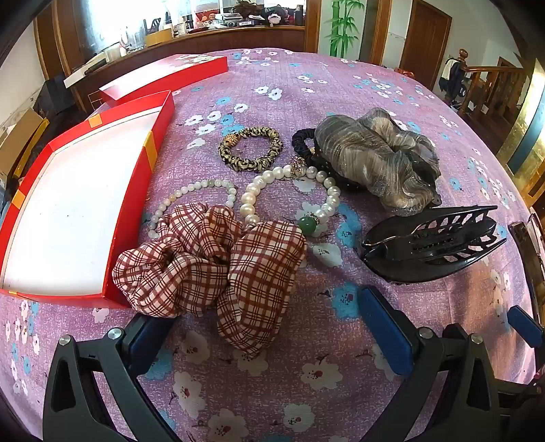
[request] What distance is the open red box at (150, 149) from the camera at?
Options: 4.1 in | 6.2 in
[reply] 6.2 in
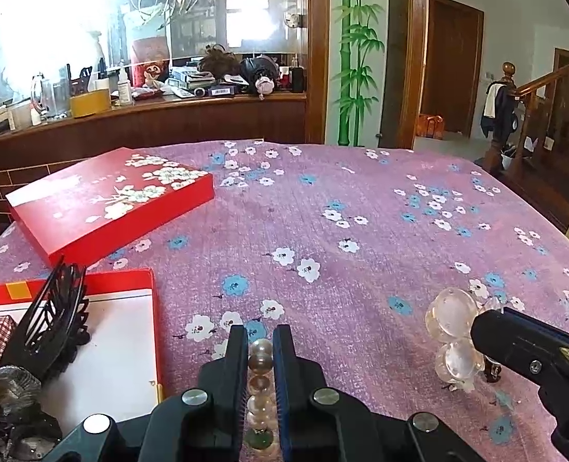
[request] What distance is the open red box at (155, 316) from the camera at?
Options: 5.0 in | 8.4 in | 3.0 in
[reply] 8.4 in
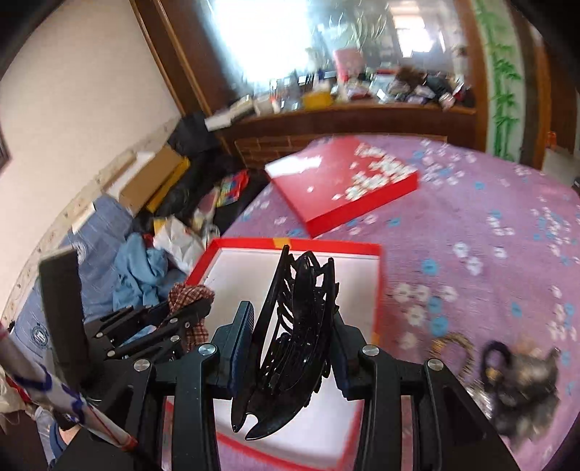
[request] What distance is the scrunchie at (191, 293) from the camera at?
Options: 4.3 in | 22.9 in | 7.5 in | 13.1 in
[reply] 7.5 in
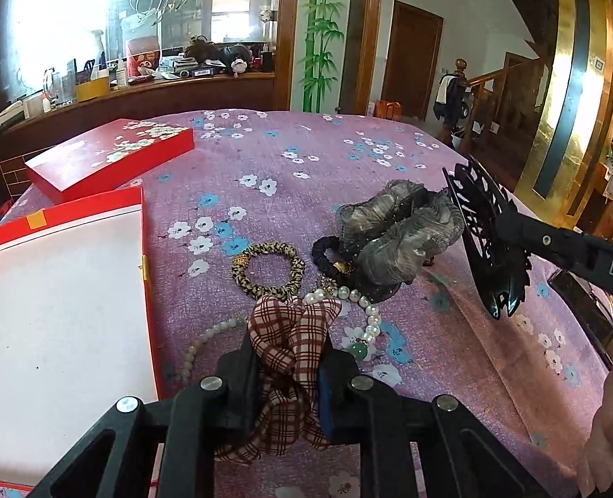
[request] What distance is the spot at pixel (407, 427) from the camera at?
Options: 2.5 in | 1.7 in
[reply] 2.5 in
